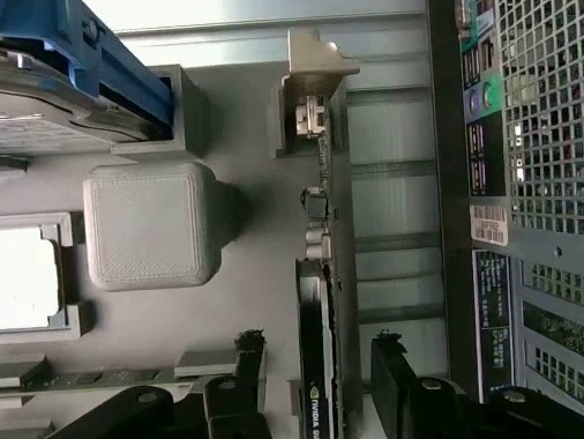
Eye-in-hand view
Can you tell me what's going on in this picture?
A black two-fingered gripper hovers over a workspace with computer parts, including an upright card, a blue-framed part in a holder and a metal computer case.
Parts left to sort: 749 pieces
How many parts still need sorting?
There are 749 pieces left to sort.
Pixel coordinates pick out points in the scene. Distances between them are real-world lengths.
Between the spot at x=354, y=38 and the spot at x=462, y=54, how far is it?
A straight line from the spot at x=462, y=54 to the spot at x=354, y=38 would be 56mm long.
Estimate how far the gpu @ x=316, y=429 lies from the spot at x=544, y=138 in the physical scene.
Between the spot at x=544, y=138 and the gpu @ x=316, y=429, the distance is 137mm.
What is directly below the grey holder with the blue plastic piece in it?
a pale rounded block
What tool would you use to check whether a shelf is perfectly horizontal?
a spirit level
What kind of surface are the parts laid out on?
They are on a flat grey surface, with a ribbed metallic-looking area beside it.
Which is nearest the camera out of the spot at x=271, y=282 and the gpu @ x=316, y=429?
The spot at x=271, y=282 and the gpu @ x=316, y=429 differ in depth, and the closer of them is the gpu @ x=316, y=429.
